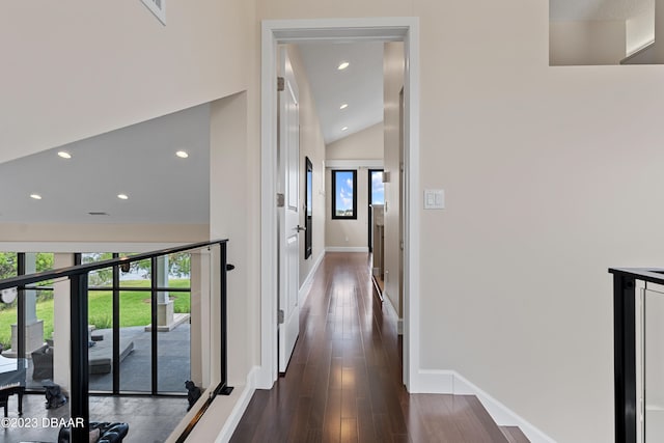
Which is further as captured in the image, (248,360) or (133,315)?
(248,360)

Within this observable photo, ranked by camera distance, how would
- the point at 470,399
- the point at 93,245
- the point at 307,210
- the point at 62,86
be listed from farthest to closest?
the point at 93,245 > the point at 307,210 > the point at 470,399 > the point at 62,86

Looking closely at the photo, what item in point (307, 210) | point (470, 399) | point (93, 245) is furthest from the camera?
point (93, 245)

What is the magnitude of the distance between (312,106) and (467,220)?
4229 mm

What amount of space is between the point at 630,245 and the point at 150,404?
2.61 m

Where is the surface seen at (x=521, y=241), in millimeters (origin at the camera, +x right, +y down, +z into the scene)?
(1110, 116, 2121)

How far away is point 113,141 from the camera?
10.8 ft

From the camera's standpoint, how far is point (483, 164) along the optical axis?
2.12 metres

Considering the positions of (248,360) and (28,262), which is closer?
(248,360)

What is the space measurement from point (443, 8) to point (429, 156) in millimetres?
863

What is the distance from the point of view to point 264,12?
218 centimetres

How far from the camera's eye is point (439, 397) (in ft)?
6.82

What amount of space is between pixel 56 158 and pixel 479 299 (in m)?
4.08

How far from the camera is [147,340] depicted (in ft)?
5.10

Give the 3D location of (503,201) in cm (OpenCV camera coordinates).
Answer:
(101, -12, 212)

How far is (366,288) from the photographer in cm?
509

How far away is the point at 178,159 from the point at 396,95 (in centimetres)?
223

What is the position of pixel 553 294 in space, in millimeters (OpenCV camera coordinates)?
(1295, 425, 2115)

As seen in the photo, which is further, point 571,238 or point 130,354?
point 571,238

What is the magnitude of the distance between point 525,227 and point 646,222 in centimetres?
68

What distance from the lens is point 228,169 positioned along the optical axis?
201 cm

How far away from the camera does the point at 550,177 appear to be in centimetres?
210

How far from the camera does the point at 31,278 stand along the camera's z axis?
0.74m
